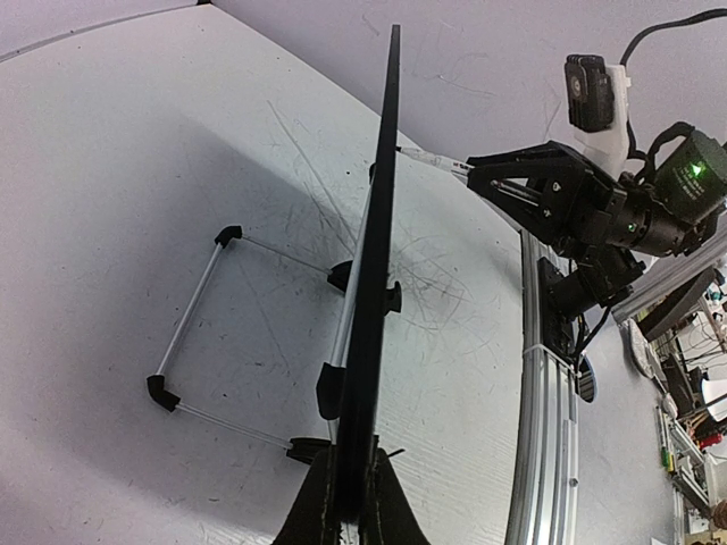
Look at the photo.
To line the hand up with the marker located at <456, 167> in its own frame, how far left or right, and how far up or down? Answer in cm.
Right by 7.1 centimetres / up by 3.7 centimetres.
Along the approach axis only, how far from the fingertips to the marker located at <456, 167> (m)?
0.205 metres.
